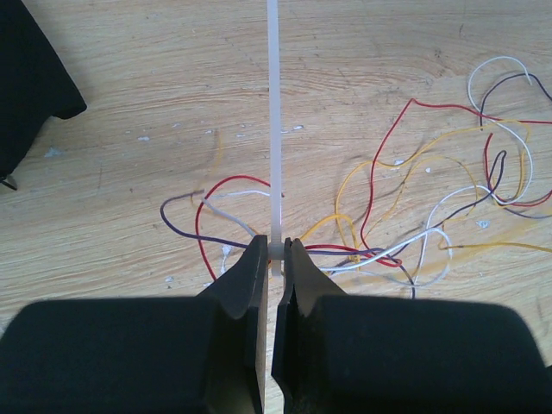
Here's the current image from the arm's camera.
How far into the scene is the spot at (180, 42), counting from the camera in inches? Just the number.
11.1
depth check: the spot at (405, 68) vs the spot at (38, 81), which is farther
spot at (405, 68)
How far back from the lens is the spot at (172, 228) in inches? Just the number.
10.7
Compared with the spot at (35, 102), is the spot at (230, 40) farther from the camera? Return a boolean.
True
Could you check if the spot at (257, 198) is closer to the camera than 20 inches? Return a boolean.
True
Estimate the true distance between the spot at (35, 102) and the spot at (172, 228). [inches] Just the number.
5.1
